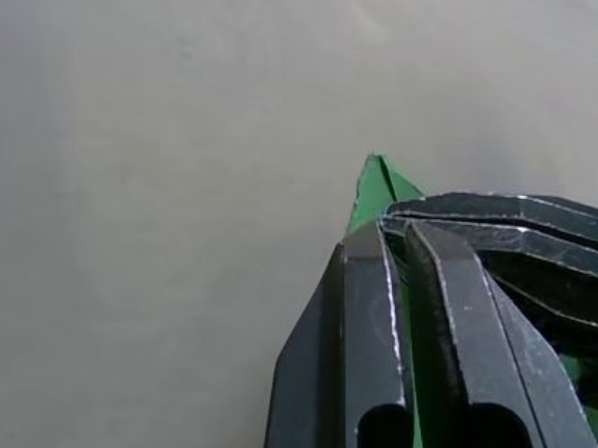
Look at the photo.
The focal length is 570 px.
- Estimate how far from the lens the surface at 398,66 is. [inches] Just the number.
= 6.9
- Estimate how far from the lens the surface at 296,200 is. [inches] Just the number.
= 5.0
- Estimate how far from the lens the surface at 347,133 is. [inches] Just the number.
= 5.8
- Estimate how far from the lens the surface at 404,175 is. [inches] Just the number.
= 6.0
- Estimate how far from the lens the surface at 59,405 is. [inches] Just the number.
= 3.4
